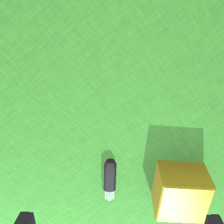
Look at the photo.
- What's the distance from my viewpoint to point (196, 99) (inches)?
- 10 in
- Can you see whether point (128, 45) or point (213, 151) is farther from the camera?
- point (213, 151)
- Checking: how far is point (77, 115) from the plug located at (109, 179) (inches)?
- 3 in
- does the camera sit more than 20 in from the block located at (181, 192)
- no
- How far does point (182, 45) sit from the block located at (181, 192) (inches)?
- 6 in
